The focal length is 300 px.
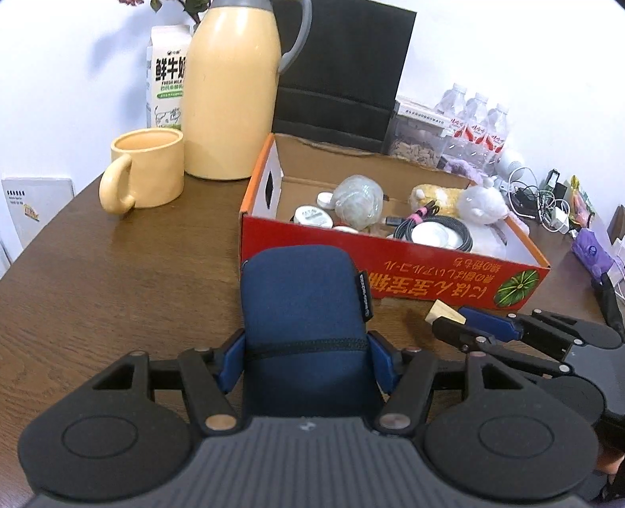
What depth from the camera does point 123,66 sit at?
487 millimetres

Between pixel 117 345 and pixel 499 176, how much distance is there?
2.653ft

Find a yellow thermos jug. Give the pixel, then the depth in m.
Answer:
(231,88), 0.331 m

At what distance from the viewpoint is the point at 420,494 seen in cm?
3.6

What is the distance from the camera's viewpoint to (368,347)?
0.434ft

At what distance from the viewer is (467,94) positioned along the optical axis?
1.799 feet

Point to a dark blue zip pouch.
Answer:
[305,307]

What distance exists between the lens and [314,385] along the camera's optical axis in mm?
118

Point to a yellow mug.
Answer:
(146,176)

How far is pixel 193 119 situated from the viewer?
0.35m

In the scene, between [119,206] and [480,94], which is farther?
[480,94]

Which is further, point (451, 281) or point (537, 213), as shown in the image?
point (537, 213)

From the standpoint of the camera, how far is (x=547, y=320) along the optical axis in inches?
6.97

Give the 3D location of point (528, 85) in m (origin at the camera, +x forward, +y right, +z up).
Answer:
(0.507, 0.542, 0.427)

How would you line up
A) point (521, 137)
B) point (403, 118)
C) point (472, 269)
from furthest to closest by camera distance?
point (521, 137) > point (403, 118) > point (472, 269)

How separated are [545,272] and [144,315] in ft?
1.31

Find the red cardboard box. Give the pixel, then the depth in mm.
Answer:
[394,275], 249 mm

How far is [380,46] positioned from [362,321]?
0.48 m

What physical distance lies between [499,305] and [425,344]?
12.5cm

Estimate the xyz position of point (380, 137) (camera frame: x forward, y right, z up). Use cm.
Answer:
(51.5, 12.6, 21.7)

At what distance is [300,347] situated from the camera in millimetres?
129

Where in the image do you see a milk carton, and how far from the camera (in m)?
[166, 80], 0.386 m
